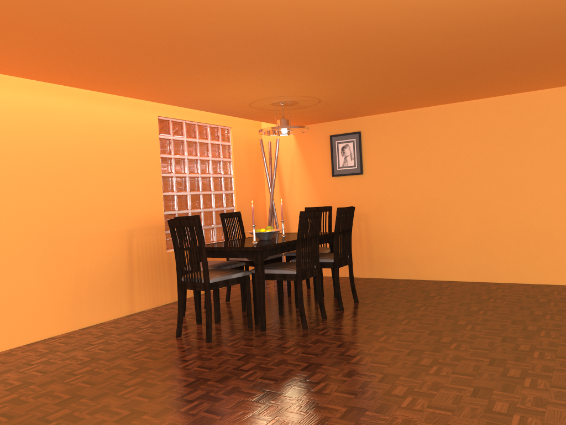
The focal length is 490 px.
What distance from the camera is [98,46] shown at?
2.48 meters

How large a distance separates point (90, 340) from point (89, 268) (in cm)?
64

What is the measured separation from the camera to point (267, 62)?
2942mm

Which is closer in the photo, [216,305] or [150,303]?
[216,305]

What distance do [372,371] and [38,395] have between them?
5.42ft

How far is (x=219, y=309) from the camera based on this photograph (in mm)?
3707

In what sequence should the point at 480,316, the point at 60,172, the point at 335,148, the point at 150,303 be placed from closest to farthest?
the point at 480,316 < the point at 60,172 < the point at 150,303 < the point at 335,148

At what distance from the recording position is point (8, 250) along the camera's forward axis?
3279 mm

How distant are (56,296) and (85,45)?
1.94 metres

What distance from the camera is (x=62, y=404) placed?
227cm

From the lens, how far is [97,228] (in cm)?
387

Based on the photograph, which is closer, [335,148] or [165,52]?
[165,52]

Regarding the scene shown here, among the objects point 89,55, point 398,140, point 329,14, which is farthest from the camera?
point 398,140

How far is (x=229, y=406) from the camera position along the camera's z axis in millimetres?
2138

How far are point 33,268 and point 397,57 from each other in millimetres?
2816

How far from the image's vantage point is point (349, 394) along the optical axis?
2.19m

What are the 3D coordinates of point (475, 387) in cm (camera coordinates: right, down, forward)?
(86, 78, 218)

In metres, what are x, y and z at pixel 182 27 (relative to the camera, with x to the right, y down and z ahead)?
(-0.47, -0.86, 2.29)

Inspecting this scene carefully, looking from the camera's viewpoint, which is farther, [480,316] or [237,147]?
[237,147]

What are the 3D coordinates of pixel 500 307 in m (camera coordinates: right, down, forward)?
(1.60, 0.70, 3.60)

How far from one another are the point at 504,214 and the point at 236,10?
3385 mm

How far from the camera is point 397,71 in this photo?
3337 mm

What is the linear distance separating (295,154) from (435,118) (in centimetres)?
162
